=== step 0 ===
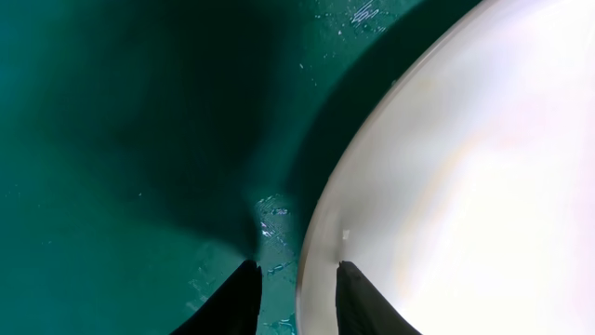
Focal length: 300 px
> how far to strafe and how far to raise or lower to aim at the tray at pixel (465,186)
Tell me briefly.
5.4 cm right and 2.5 cm up, roughly.
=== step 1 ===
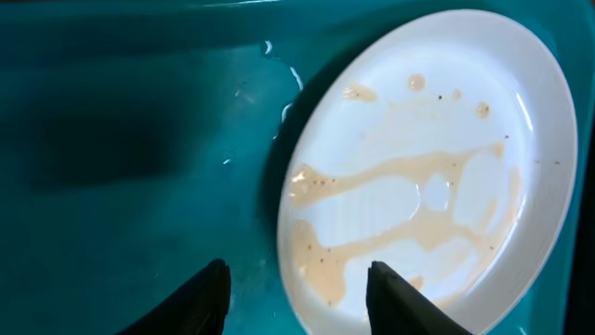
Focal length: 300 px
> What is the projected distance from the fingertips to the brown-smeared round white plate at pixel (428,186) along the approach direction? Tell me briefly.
7.5 cm.
